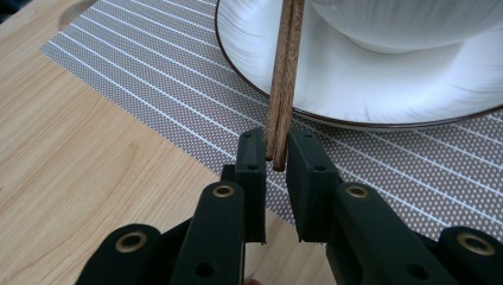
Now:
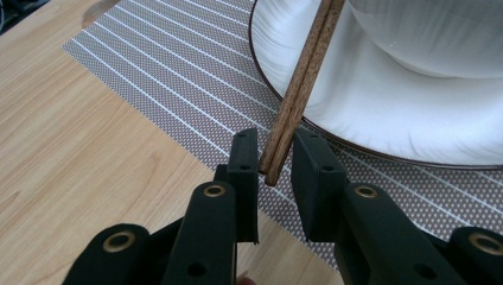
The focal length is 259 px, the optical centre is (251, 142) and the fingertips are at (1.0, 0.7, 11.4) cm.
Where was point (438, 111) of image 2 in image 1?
[396, 83]
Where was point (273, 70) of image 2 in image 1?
[239, 56]
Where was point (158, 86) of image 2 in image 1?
[134, 80]
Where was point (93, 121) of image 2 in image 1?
[72, 117]
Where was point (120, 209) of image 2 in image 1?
[101, 196]
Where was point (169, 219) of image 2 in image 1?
[148, 201]
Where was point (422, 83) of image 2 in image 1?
[381, 60]
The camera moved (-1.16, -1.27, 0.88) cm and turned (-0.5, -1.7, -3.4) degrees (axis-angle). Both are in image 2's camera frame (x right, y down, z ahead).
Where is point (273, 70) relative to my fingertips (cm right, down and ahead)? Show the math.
Same point in image 1: (239, 56)
Lens distortion: small
Corrected for the turn = (239, 56) rotated by (0.5, 1.7, 3.4) degrees = (252, 53)
Disparity in x = 252 - 273 = -21 px
Pixels from centre = 252 - 251 = 1 px
Depth = (focal length × move right - pixels from centre × move ahead) / disparity = (259 × (-1.16) - 1 × 0.88) / (-21) = (-300.44 - 0.88) / (-21) = -301.32 / (-21) = 14.3 cm
Right of the camera = (x - centre x) × depth / focal length = (273 - 251) × 14.3 / 259 = 1.2 cm
Down from the camera = (y - centre y) × depth / focal length = (70 - 142) × 14.3 / 259 = -4.0 cm
Offset = (right, down, depth) - fingertips = (1.2, -4.0, 14.3) - (1.0, 0.7, 11.4) = (0.2, -4.7, 2.9) cm
Between the fingers? no
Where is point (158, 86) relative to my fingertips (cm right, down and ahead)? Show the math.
Same point in image 1: (134, 80)
Lens distortion: small
Corrected for the turn = (134, 80) rotated by (0.5, 1.7, 3.4) degrees = (147, 72)
Disparity in y = 72 - 86 = -14 px
Pixels from centre = 72 - 142 = -70 px
Depth = (focal length × move down - pixels from centre × move ahead) / disparity = (259 × (-1.27) - (-70) × 0.88) / (-14) = (-328.93 - (-61.6)) / (-14) = -267.33 / (-14) = 19.1 cm
Right of the camera = (x - centre x) × depth / focal length = (158 - 251) × 19.1 / 259 = -6.9 cm
Down from the camera = (y - centre y) × depth / focal length = (86 - 142) × 19.1 / 259 = -4.1 cm
Offset = (right, down, depth) - fingertips = (-6.9, -4.1, 19.1) - (1.0, 0.7, 11.4) = (-7.9, -4.8, 7.7) cm
Between the fingers? no
